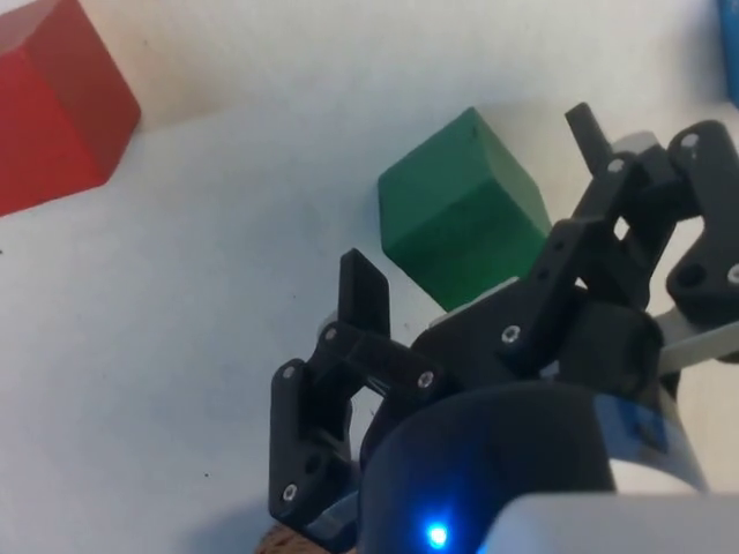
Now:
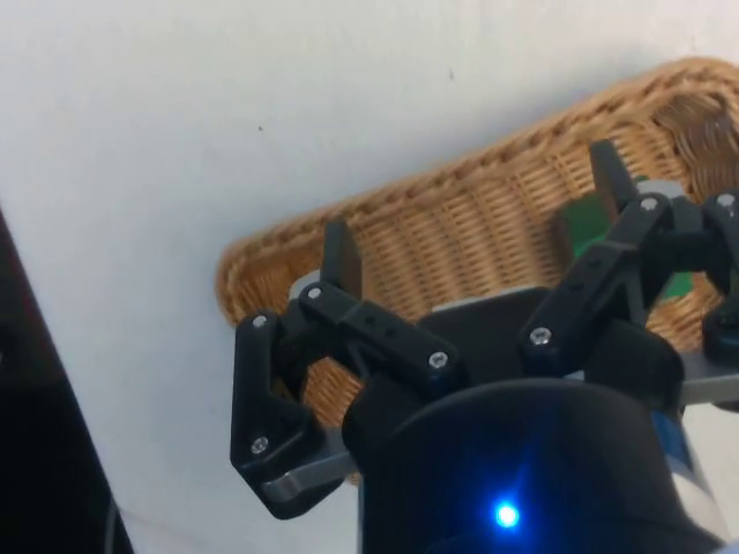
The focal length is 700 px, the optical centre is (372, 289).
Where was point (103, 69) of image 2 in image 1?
[43, 467]
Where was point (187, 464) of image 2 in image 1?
out of view
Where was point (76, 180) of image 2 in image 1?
[53, 532]
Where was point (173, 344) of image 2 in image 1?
out of view
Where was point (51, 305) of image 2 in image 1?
out of view
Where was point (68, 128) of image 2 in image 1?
[30, 505]
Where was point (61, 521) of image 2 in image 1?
out of view
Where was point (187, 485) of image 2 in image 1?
out of view
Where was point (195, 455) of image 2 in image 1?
out of view
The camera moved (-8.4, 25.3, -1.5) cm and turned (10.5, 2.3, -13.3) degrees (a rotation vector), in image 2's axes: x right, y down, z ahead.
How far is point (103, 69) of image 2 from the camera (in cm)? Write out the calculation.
Match in image 1: (43, 467)
Lens distortion: small
Corrected for the turn = (43, 467) rotated by (-10.5, -2.3, 13.3) degrees = (-62, 523)
Parallax in y = 523 - 69 = 454 px
Pixels from centre = 523 - 289 = 234 px
Depth = (focal length · move down - pixels from centre · move ahead) / parallax = (700 · 25.3 - 234 · (-1.5)) / 454 = (17710 - (-351)) / 454 = 18061 / 454 = 39.8 cm
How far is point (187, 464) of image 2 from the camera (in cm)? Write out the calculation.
Match in image 1: out of view, so can't triangulate
Depth by eye ≈ 55.7 cm
